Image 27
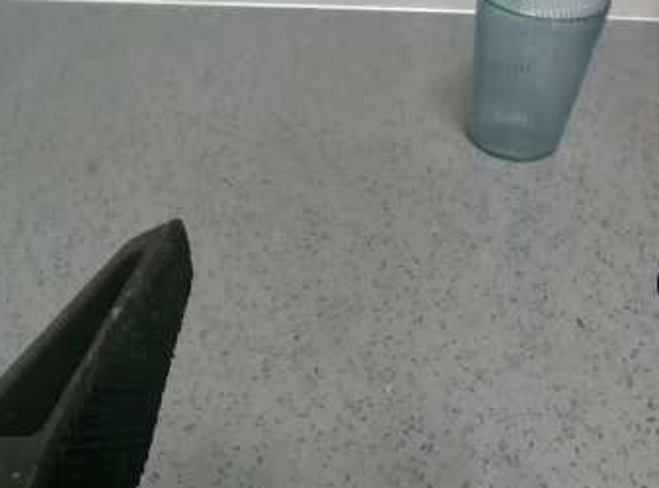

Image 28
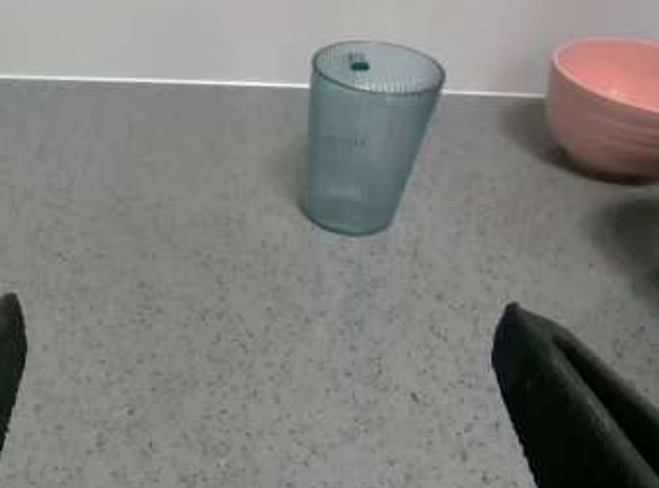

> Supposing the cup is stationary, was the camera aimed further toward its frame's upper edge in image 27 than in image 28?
no
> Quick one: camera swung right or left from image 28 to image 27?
left
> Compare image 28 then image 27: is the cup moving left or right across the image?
right
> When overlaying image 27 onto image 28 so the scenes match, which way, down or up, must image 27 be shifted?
down
